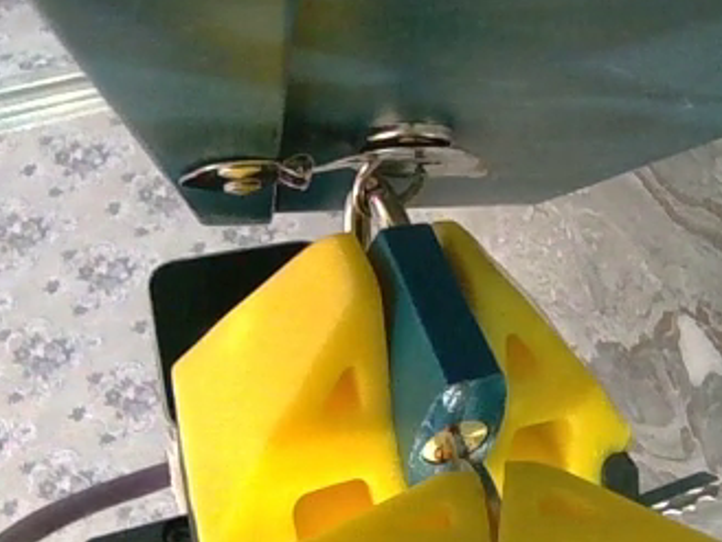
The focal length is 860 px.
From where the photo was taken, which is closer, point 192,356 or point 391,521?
point 391,521

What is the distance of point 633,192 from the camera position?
8.30 inches

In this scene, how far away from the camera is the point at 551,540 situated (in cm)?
7.5

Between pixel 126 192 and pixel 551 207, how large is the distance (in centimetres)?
63.5

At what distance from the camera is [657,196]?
198mm

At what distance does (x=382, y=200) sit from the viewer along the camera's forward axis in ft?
0.37

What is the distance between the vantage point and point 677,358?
21.5 centimetres

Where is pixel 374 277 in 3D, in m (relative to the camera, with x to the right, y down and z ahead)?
(0.002, 0.001, 0.103)

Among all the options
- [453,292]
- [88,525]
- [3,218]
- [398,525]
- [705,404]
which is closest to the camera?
[398,525]

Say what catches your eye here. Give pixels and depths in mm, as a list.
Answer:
- padlock (431, 325): 97 mm
- key (490, 499): 86 mm

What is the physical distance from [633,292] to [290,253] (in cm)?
9.4

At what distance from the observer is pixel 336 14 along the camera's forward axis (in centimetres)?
6.7

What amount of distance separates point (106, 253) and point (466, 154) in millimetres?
749

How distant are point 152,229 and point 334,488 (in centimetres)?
75.1

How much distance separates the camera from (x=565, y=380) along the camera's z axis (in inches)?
4.30

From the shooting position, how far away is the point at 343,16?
68mm

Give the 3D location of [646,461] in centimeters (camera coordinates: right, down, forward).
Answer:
(8.7, 5.8, 25.8)

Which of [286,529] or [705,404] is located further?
[705,404]
